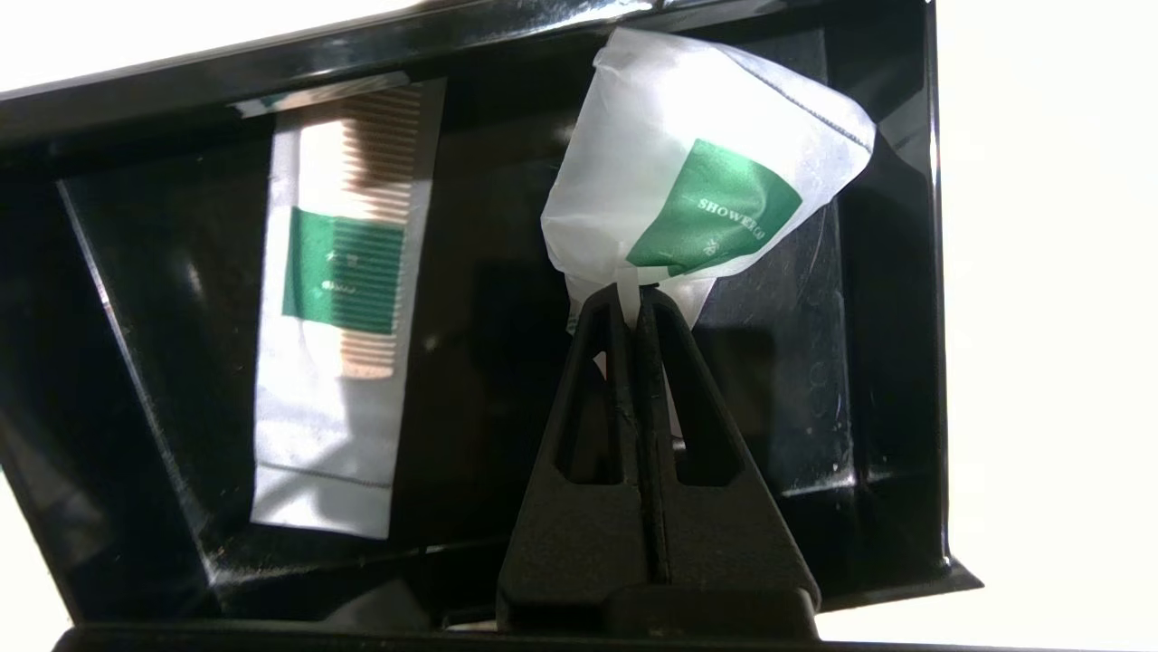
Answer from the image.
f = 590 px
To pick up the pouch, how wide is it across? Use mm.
47 mm
